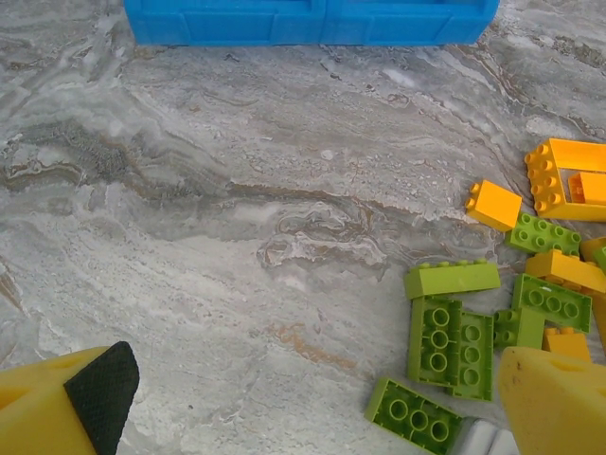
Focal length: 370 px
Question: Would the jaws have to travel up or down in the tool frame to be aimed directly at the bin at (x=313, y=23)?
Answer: up

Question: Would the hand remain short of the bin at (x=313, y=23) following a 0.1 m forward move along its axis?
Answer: yep

